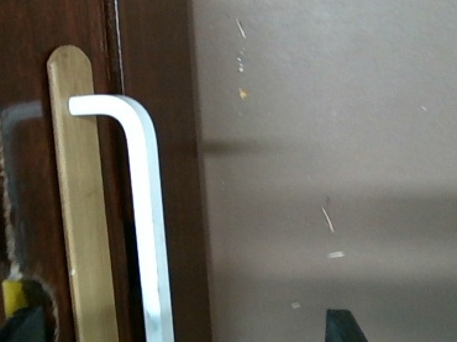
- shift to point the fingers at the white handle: 2 cm to the left / 7 cm up
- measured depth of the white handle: 18 cm
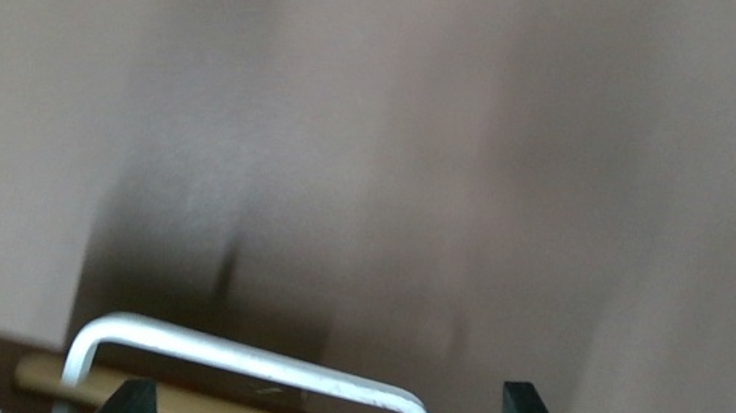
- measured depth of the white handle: 26 cm
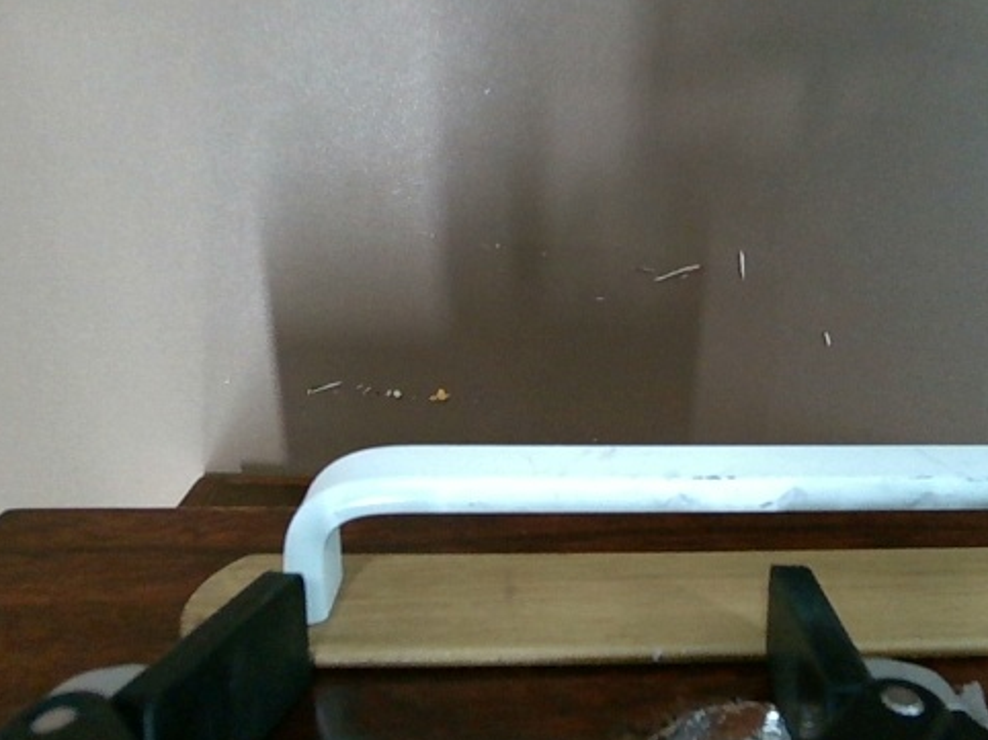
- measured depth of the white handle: 15 cm
